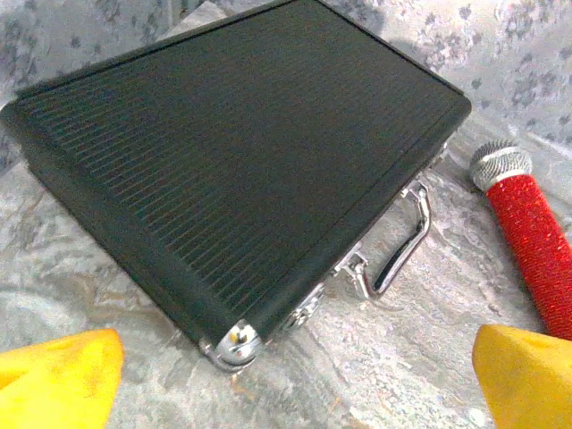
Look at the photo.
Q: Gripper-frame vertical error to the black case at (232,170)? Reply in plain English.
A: In the tool frame, the up-or-down offset from the tool line to the black case at (232,170) is 0.7 centimetres up.
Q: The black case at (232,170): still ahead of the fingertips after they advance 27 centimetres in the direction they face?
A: No
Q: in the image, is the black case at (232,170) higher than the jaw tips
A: Yes.
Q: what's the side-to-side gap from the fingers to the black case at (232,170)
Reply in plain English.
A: To line the gripper up with the black case at (232,170), it needs to move 3.6 centimetres to the left.
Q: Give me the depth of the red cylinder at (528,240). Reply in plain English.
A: The z-distance from the camera to the red cylinder at (528,240) is 27.7 centimetres.
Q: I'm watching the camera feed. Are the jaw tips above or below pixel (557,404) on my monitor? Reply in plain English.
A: In the camera image, the jaw tips are above pixel (557,404).
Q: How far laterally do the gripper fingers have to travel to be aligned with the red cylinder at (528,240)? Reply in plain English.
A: The lateral move that lines the hand up with the red cylinder at (528,240) is 18.7 centimetres to the right.
